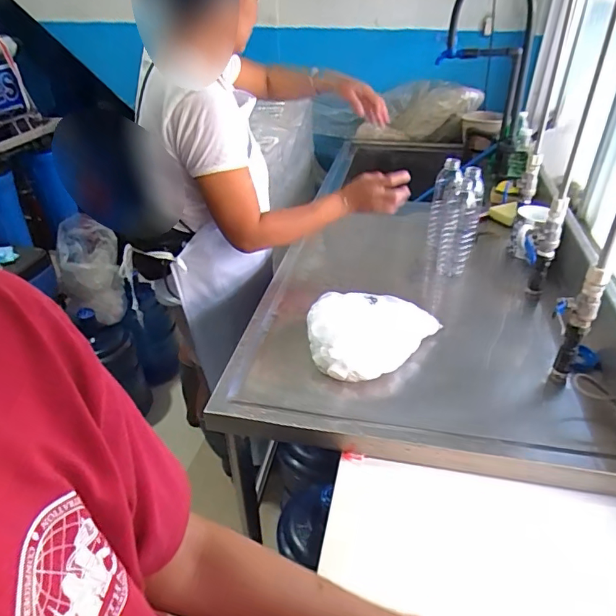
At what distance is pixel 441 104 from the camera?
67.81 inches

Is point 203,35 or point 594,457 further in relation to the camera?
point 203,35

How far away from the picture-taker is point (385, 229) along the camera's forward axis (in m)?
1.260

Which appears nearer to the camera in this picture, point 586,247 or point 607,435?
point 607,435

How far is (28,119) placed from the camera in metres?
1.392

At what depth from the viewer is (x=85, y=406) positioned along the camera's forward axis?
0.838 ft

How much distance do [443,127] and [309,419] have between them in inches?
56.19

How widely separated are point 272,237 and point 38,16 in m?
1.719

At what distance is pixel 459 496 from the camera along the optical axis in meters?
0.666

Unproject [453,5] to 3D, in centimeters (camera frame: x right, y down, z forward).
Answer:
(39.2, -81.6, 130.3)

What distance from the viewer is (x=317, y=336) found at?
0.788m

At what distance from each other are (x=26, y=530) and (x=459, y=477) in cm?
58.9

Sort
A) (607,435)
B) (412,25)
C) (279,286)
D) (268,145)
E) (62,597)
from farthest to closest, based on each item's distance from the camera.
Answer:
1. (412,25)
2. (268,145)
3. (279,286)
4. (607,435)
5. (62,597)

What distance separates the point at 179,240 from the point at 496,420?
0.734m

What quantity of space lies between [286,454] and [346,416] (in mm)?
598

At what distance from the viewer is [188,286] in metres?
1.094

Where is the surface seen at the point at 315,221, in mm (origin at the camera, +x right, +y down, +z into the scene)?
(16, -189, 1057)

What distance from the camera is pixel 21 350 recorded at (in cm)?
23.1

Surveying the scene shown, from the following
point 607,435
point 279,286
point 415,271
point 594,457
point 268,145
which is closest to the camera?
point 594,457

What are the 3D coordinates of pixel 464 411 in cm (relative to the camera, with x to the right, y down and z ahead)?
(25.0, 16.6, 77.4)

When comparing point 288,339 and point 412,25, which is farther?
point 412,25

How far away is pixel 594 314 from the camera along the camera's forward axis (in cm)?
69.1

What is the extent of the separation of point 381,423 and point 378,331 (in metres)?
0.157
